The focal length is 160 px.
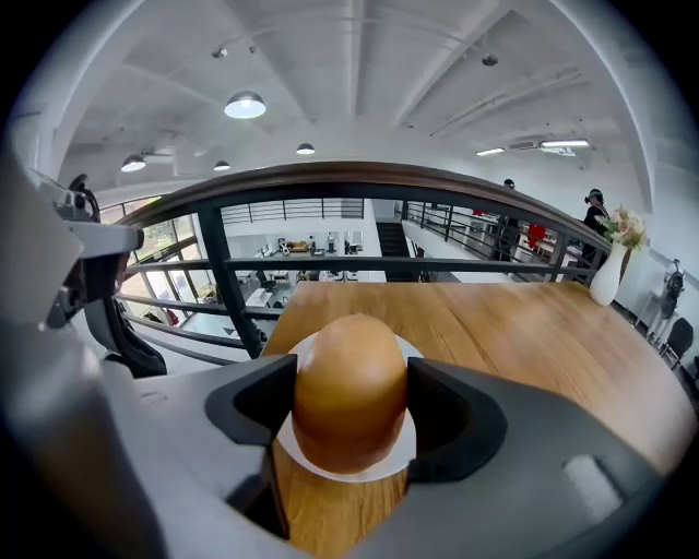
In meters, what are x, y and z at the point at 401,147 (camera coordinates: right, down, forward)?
(1.658, -4.300, 4.542)

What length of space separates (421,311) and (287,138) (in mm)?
6397

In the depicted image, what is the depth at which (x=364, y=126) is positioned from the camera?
13.653ft

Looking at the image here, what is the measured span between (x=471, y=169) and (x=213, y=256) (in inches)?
274.86

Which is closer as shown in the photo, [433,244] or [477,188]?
[477,188]

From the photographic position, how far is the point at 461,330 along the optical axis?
201 mm

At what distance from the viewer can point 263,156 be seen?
14.552ft

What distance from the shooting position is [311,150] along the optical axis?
3825 millimetres

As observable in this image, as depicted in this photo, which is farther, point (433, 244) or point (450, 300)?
point (433, 244)

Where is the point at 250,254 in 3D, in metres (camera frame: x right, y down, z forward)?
(-4.016, -0.855, 5.901)

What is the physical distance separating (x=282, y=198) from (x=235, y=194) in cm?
11.8

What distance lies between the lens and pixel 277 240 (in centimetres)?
603.1

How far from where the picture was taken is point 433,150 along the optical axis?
4.43 m

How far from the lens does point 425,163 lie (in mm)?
4722

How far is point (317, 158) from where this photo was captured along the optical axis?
4.75 metres

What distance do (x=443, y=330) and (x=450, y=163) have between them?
22.446ft

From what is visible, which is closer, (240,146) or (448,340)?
(448,340)
